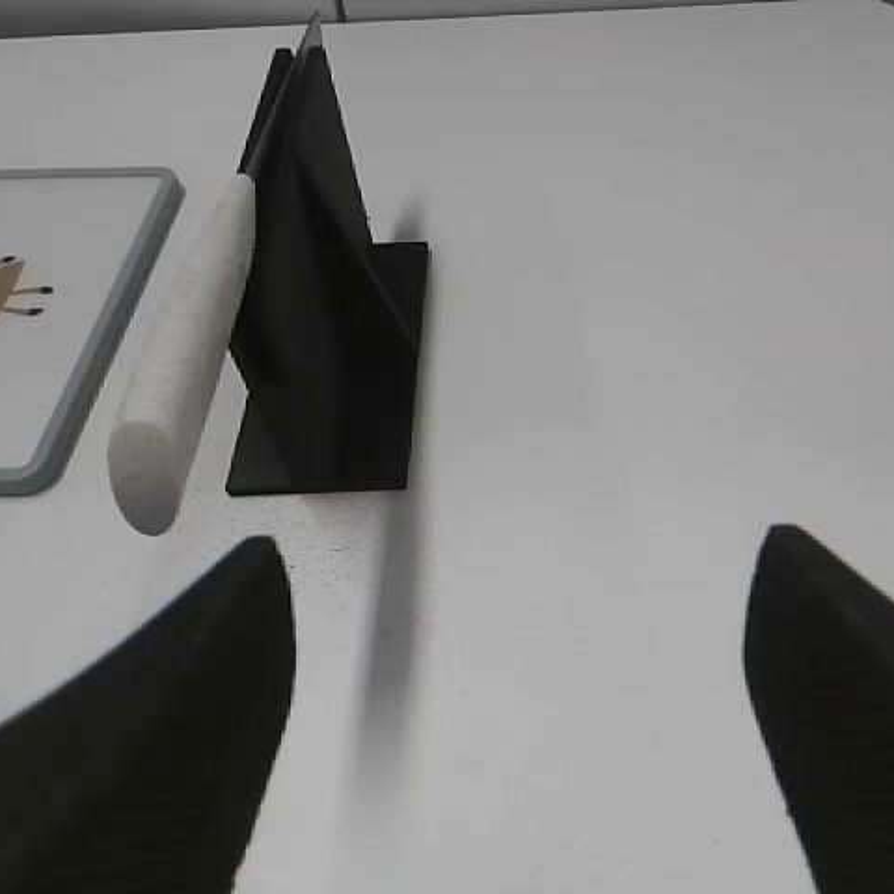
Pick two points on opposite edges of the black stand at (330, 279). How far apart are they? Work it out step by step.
True span: about 17.2 cm
Edges: (316, 491), (342, 121)
Span in pixels = sqrt((342 - 316)^2 + (491 - 121)^2) = 371 px
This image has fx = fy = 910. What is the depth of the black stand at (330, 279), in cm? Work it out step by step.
Distance from the camera = focal length * true span / span in pixels = 910 * 17.2 / 371 = 42.2 cm
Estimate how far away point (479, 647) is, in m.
0.351
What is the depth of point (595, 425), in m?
0.414
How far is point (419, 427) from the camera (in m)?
0.419
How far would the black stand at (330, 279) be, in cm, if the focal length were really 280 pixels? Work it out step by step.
Distance from the camera = focal length * true span / span in pixels = 280 * 17.2 / 371 = 13.0 cm
